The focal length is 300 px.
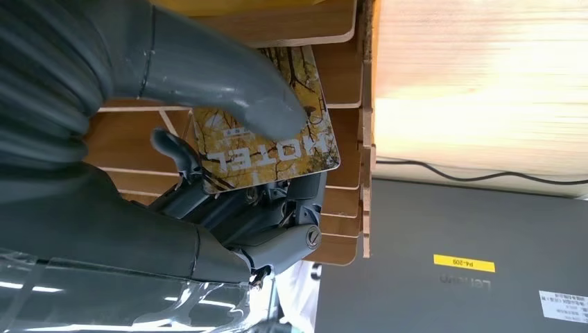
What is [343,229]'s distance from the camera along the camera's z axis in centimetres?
21.7

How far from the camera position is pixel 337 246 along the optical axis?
22.3 centimetres

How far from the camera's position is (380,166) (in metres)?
0.396

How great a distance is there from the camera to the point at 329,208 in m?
0.208

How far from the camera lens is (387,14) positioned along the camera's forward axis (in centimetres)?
18.0
